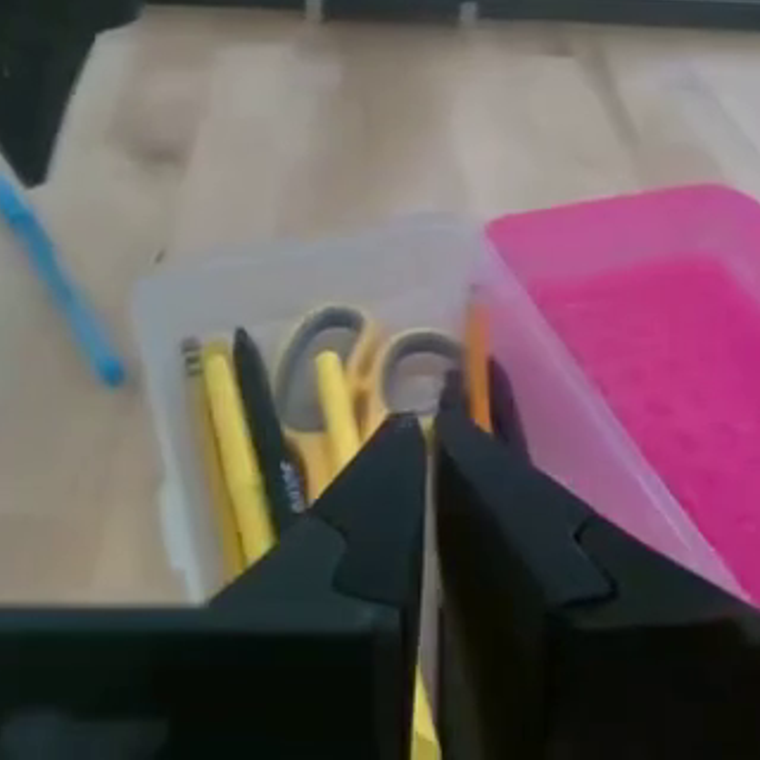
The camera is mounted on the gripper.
The yellow-handled scissors at column 366, row 364: still ahead of the fingertips after they advance 0.1 m in the direction they face? True or false?
true
Please say distance from gripper finger tip until the blue pen at column 58, row 288.
Looks like 0.249 m.
Measure the sideways offset of the yellow-handled scissors at column 366, row 364 from the jaws.
Best guess: 0.008 m to the left.
